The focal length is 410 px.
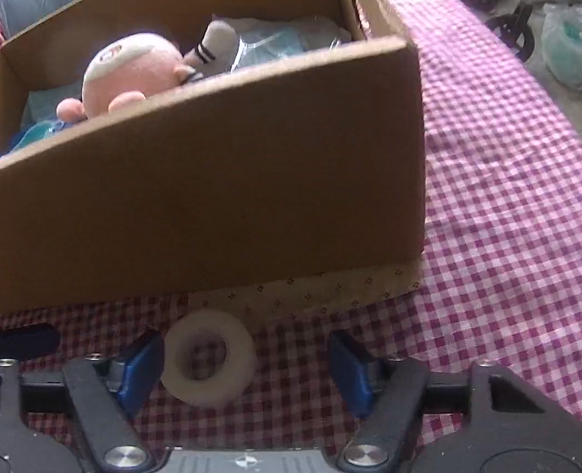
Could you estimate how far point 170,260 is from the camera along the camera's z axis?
193 millimetres

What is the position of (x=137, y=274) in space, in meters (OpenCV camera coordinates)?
(-0.079, 0.020, 0.204)

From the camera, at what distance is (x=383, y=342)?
0.183 meters

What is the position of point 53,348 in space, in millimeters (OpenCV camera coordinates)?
(-123, 59, 185)

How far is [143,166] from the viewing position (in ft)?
0.477

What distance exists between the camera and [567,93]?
0.875 m

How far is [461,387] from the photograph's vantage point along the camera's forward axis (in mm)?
86

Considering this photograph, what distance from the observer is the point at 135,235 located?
17.8cm

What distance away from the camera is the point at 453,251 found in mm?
201

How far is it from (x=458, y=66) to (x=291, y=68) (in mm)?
230

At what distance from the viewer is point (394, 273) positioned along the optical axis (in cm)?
19.9

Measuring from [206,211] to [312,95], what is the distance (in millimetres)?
68

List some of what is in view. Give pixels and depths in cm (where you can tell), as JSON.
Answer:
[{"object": "white foam ring", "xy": [203, 393]}, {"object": "pink plush toy", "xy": [134, 73], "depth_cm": 24.9}, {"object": "red checked tablecloth", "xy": [525, 205], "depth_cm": 20.6}, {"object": "beige patterned cloth", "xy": [305, 290], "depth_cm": 20.5}, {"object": "cardboard box", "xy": [167, 205], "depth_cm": 16.3}]

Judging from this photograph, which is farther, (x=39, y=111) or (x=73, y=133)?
(x=39, y=111)

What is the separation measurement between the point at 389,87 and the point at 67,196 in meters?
0.134

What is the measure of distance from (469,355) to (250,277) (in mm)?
113

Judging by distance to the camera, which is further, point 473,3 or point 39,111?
point 473,3
